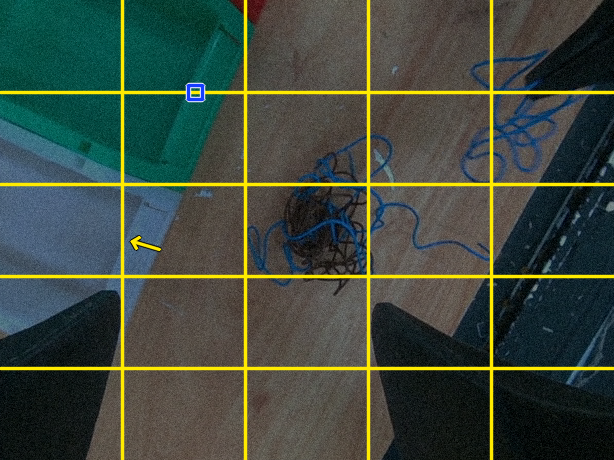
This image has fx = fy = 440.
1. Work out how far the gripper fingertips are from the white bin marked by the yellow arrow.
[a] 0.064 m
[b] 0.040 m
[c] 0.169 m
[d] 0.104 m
[c] 0.169 m
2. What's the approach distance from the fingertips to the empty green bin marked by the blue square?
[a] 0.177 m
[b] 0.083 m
[a] 0.177 m
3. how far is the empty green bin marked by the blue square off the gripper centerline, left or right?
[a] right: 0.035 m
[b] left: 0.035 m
[b] left: 0.035 m
